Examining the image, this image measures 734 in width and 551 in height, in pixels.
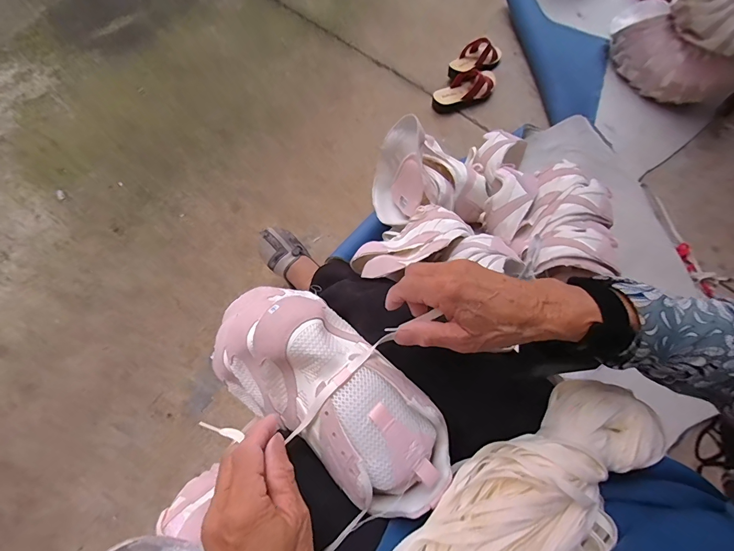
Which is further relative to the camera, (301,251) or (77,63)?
(77,63)

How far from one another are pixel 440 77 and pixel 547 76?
1.310 ft

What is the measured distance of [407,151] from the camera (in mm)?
692

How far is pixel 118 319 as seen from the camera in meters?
0.807

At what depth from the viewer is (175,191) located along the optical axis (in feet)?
3.120

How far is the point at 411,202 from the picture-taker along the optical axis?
0.736 m

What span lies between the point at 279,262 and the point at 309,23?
3.519 ft

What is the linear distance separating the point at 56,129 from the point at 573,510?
1.427 meters

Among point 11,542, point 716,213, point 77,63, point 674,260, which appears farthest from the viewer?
point 77,63

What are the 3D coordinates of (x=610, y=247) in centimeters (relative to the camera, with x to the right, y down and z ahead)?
(38.7, -4.5, 58.7)

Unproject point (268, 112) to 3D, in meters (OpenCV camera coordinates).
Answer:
(-0.296, -0.488, 1.106)

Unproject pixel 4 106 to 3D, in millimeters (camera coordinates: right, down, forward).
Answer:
(-1068, -498, 1089)

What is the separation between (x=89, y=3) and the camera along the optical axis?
135.4cm

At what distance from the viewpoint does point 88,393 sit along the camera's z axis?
2.426 ft

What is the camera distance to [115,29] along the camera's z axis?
1.288 meters

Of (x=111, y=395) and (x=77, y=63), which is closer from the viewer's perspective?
(x=111, y=395)

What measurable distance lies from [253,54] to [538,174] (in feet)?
3.399

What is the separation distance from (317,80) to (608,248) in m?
0.999

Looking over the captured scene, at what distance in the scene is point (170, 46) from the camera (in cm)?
124.1

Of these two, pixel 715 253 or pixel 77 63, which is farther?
pixel 77 63

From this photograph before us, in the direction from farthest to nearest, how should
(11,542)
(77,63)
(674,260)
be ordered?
(77,63) → (674,260) → (11,542)

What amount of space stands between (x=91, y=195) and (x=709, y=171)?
172.9 centimetres

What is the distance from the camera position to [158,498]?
2.180ft
